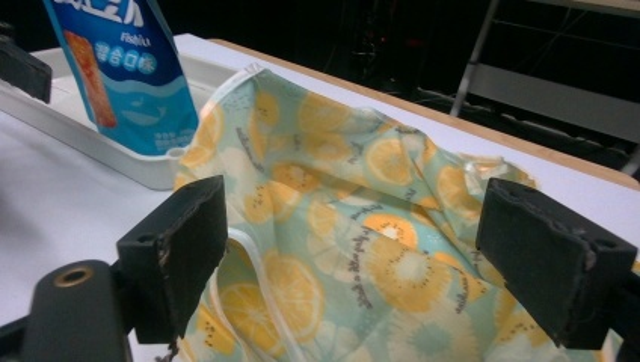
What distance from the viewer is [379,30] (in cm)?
196.5

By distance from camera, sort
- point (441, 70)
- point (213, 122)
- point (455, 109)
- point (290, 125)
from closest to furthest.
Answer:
1. point (213, 122)
2. point (290, 125)
3. point (455, 109)
4. point (441, 70)

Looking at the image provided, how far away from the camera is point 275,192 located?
188 mm

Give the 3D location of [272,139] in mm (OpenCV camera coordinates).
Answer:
(-36, -33, 258)

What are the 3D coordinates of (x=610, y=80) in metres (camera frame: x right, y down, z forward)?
(1.339, -0.465, 1.492)

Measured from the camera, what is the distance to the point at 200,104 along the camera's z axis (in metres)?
0.422

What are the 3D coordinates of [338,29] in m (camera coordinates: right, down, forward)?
(0.094, -0.712, 1.523)

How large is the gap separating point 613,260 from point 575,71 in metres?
1.946

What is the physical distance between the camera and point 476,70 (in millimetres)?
1581

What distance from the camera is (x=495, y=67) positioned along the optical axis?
5.457 ft

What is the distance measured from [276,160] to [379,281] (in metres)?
0.141

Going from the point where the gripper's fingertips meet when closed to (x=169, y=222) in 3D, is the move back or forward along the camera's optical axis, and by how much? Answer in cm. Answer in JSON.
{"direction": "back", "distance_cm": 4.6}

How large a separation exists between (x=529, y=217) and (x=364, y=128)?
220 millimetres

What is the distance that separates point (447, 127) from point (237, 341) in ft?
1.229

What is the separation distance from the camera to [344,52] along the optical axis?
5.294 ft

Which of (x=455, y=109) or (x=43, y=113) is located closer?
(x=43, y=113)

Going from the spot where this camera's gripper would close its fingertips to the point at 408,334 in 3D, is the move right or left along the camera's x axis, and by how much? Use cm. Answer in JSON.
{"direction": "right", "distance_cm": 3.6}

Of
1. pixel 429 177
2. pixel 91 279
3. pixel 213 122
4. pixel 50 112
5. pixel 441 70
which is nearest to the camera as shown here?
pixel 91 279

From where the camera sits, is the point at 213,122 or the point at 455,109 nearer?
the point at 213,122

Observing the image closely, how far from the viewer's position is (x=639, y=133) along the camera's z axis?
4.306 feet

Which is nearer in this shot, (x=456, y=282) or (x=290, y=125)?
(x=456, y=282)

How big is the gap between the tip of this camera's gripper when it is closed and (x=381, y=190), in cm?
18.4

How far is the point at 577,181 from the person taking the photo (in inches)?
13.97

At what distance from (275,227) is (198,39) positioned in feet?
1.957

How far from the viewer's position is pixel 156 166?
0.266 meters

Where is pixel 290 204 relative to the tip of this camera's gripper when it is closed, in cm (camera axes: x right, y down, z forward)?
(-2.5, 0.5, 7.5)

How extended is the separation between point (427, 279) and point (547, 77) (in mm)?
1862
